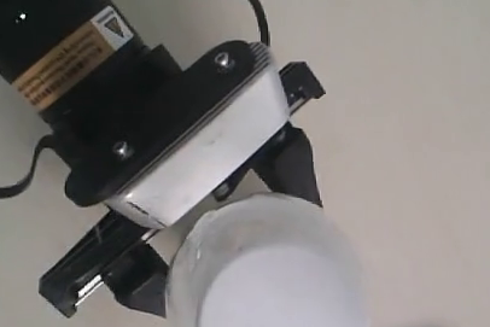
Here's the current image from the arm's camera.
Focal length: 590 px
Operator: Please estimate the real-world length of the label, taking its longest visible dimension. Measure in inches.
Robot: Approx. 2.1 in.
